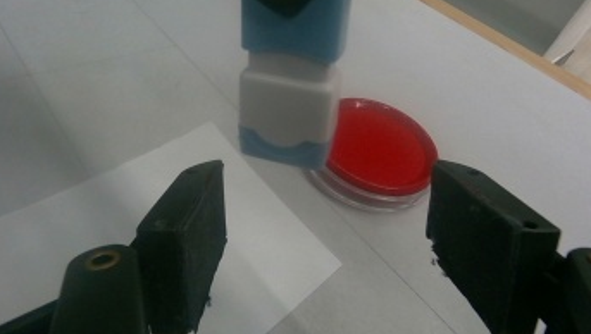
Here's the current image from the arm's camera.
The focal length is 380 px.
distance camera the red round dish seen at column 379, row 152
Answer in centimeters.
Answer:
21.0 centimeters
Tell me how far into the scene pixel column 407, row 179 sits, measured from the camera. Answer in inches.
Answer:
7.8 inches
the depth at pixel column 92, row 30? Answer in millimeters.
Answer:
256 millimeters
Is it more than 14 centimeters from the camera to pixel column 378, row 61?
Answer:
yes
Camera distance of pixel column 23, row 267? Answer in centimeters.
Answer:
14.1 centimeters
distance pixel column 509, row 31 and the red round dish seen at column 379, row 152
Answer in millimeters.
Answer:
1582 millimeters
